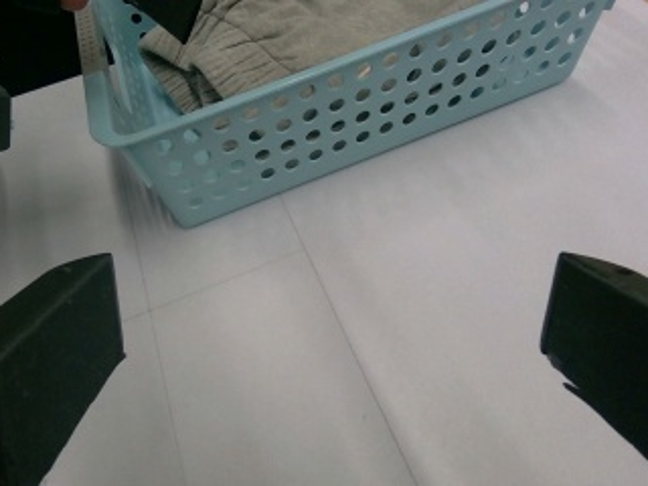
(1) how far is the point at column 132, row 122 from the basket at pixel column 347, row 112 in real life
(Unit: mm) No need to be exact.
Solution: ~121 millimeters
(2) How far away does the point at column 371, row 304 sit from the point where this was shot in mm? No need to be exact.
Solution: ~226 millimeters
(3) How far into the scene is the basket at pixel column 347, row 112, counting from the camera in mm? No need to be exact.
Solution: ~235 millimeters
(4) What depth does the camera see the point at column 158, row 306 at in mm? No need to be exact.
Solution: ~236 millimeters
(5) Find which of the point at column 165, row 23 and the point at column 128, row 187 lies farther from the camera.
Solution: the point at column 128, row 187
